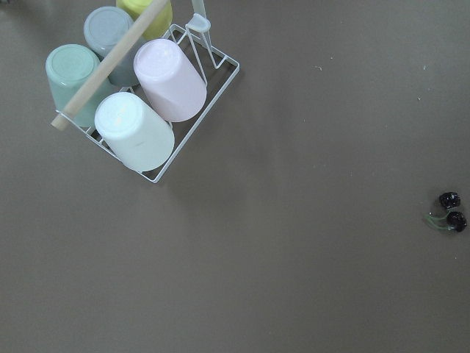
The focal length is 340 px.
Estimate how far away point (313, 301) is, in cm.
47.2
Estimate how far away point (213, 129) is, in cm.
52.2
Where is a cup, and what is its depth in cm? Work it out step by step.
Position in the image: (137, 135)
Endpoints: (103, 100), (164, 161)
Size in pixels = √((164 − 103)² + (161 − 100)²) = 86 px
Actual size ≈ 10.0 cm
Depth = focal length × actual size ÷ size in pixels = 340 × 10.0 ÷ 86 = 39.5 cm
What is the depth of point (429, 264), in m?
0.479
